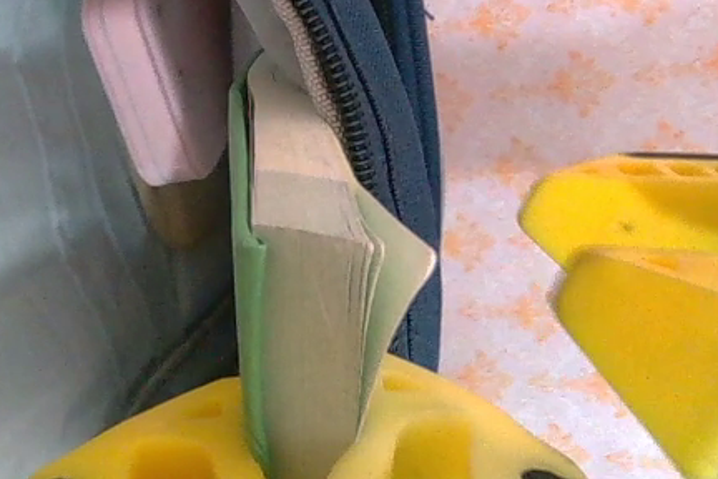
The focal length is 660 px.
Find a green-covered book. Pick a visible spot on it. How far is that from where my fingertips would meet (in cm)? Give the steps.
Where the fingertips would meet: pixel (301, 396), depth ≈ 9.4 cm
Green-covered book: pixel (298, 303), depth ≈ 6.5 cm
Forward = object depth - fingertip depth = 6.5 - 9.4 = -2.9 cm
Right of the fingertips ≈ -0.1 cm
Down from the fingertips ≈ -2.0 cm
Distance = √(forward² + right² + down²) = √((-2.9)² + (-0.1)² + (-2.0)²) = 3.5 cm
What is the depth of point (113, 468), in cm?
6.5
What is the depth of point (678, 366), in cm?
10.7
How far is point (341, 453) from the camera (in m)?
0.065
